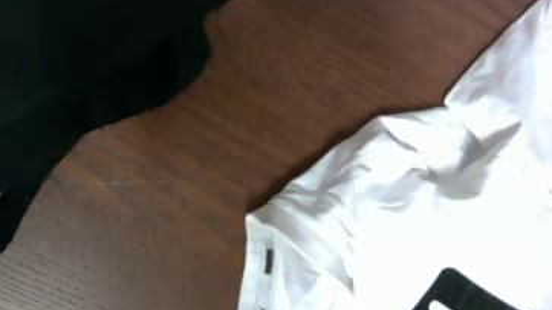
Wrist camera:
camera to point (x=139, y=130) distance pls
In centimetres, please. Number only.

26.6

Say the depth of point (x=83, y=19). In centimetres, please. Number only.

18.3

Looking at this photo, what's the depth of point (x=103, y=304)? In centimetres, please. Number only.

25.6

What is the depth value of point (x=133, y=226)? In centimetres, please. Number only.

26.2

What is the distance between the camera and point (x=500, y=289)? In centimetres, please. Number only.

31.9

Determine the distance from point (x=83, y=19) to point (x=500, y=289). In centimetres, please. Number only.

28.1

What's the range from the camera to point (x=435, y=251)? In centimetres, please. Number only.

30.6

